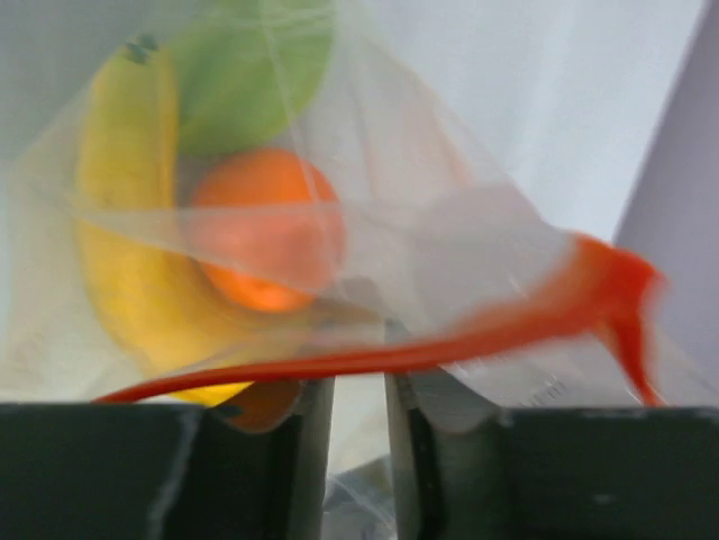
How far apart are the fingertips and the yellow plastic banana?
Distance is 142 mm.
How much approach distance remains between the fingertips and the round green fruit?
Around 148 mm to go.
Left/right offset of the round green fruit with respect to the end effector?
54 mm left, more or less.
